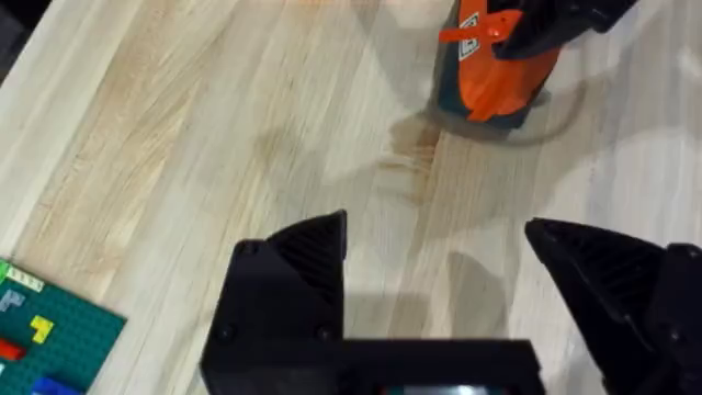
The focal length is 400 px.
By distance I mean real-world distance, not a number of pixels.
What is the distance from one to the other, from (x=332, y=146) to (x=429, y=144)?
8.7cm

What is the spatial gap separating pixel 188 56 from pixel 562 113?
0.358m

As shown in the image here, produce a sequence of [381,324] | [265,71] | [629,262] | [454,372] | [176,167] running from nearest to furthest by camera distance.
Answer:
[454,372] → [629,262] → [381,324] → [176,167] → [265,71]

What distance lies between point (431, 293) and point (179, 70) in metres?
0.308

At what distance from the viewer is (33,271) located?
1.082 feet

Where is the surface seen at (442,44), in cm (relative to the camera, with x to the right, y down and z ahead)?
(9.3, -15.3, 39.0)

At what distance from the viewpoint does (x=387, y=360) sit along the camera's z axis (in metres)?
0.103

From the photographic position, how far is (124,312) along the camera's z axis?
32.1cm

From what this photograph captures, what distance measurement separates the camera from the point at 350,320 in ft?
1.050

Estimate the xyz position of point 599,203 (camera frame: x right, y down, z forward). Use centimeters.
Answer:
(21.9, 0.2, 34.8)

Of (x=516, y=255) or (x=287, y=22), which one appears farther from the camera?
(x=287, y=22)

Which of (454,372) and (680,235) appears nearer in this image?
(454,372)

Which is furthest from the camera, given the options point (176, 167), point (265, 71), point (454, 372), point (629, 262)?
point (265, 71)

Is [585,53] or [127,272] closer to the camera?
[127,272]

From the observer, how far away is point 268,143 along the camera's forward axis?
36.1 centimetres

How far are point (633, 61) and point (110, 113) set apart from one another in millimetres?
499

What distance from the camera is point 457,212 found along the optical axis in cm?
34.5

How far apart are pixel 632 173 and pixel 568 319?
146 mm

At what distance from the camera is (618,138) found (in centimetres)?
36.5

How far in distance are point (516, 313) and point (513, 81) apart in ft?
0.593

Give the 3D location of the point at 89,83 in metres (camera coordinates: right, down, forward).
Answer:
(-0.244, -0.111, 0.376)

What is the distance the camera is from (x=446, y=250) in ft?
1.103

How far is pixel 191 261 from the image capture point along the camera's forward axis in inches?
13.09
